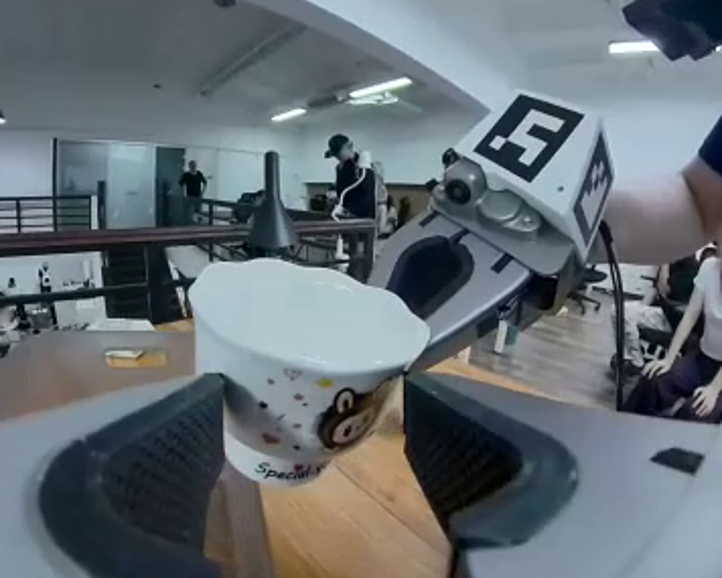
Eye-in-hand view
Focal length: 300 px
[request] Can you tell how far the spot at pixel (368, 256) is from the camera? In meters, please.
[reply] The spot at pixel (368, 256) sits about 1.961 m away.
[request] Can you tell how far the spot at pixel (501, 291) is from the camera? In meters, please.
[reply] The spot at pixel (501, 291) sits about 0.162 m away.
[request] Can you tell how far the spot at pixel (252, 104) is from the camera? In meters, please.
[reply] The spot at pixel (252, 104) sits about 5.044 m away.
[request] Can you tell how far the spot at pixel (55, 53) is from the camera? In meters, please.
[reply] The spot at pixel (55, 53) sits about 2.217 m away.
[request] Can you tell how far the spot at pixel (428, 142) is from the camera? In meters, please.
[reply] The spot at pixel (428, 142) sits about 4.876 m away.
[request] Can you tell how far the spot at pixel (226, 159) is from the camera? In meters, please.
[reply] The spot at pixel (226, 159) sits about 5.088 m away.
